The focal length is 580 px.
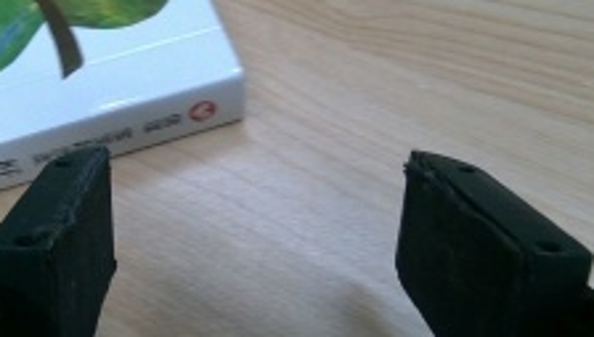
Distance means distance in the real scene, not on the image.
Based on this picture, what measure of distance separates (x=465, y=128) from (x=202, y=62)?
0.212ft

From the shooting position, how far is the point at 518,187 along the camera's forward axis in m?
0.138

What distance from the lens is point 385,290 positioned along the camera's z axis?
0.123 m

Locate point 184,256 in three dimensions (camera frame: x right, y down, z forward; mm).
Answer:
(-25, 19, 123)

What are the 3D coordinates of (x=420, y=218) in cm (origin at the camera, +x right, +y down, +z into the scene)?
(1.9, 0.8, 9.4)

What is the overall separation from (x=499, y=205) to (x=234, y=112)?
0.242 ft

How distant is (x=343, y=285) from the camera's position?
0.402 feet

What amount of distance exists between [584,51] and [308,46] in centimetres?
7.0

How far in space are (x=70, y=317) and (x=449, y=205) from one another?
2.13 inches

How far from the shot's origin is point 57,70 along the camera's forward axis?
127mm

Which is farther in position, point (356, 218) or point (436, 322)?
point (356, 218)

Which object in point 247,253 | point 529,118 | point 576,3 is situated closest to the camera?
point 247,253

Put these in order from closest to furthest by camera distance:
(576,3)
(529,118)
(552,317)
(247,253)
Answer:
(552,317) < (247,253) < (529,118) < (576,3)

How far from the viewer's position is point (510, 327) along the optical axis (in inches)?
2.92

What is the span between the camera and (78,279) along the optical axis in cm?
7.4

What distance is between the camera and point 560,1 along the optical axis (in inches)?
6.69

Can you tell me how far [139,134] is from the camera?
0.131 metres

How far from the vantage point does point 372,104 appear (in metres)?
0.147

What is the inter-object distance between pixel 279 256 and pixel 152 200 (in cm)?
3.2

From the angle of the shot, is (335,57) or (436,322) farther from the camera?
(335,57)

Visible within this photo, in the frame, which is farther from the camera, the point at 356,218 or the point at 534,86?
the point at 534,86

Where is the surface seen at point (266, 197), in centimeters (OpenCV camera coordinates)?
(-0.7, 0.7, 13.2)
